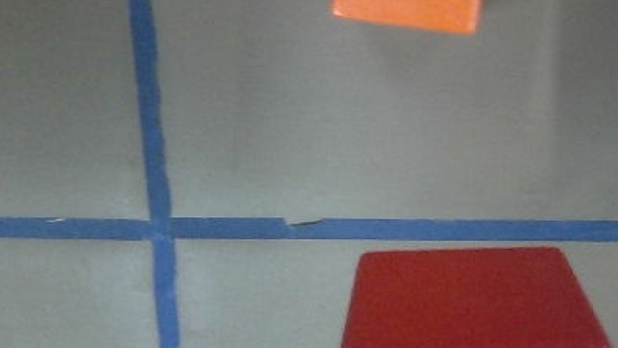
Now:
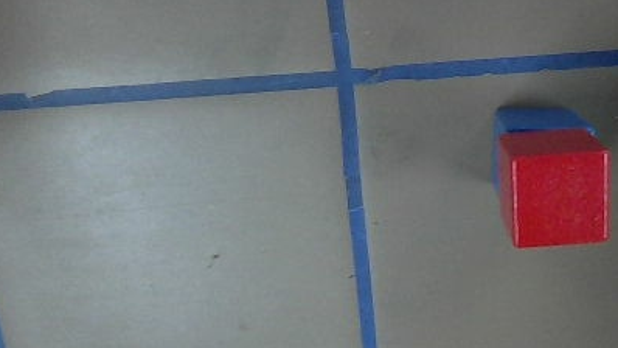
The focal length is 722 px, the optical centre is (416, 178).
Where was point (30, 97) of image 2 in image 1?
[290, 224]
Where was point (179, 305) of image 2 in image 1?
out of view
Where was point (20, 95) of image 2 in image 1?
[278, 221]
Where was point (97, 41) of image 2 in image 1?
[395, 159]
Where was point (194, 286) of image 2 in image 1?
out of view
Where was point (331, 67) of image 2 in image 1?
out of view
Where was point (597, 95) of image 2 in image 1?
out of view
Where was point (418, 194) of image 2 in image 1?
out of view
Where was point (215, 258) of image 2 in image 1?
out of view
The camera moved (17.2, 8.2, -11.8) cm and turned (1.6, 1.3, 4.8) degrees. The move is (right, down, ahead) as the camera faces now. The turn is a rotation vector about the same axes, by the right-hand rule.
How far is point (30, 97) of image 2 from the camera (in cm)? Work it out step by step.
In image 1: (290, 224)
Lens distortion: small
With the camera's turn undone = (290, 224) rotated by (-1.6, -1.3, -4.8) degrees = (278, 256)
Shift in x = 278 - 30 = 248 px
Pixels from centre = 278 - 416 = -138 px
Depth = (focal length × move right - pixels from centre × move ahead) / shift = (722 × 17.2 - (-138) × (-11.8)) / 248 = (12418.4 - 1628.4) / 248 = 10790 / 248 = 43.5 cm
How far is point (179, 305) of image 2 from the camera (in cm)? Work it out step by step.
In image 1: out of view, so can't triangulate
Depth ≈ 47.6 cm
